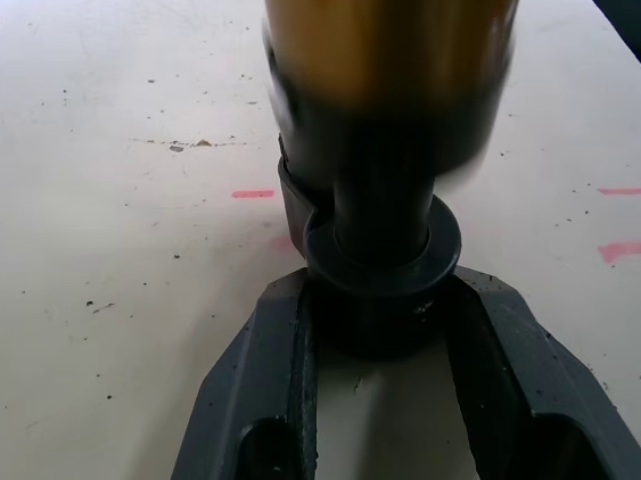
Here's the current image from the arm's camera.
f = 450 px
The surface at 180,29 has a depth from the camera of 18.5 cm.
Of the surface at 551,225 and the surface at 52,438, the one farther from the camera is the surface at 551,225.
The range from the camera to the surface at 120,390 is 9.2 cm.
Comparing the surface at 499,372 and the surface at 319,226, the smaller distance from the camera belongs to the surface at 499,372.
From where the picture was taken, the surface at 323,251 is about 8.0 cm away.
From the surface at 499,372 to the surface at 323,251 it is 3.4 cm.
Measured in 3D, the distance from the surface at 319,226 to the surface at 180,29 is 14.3 cm.
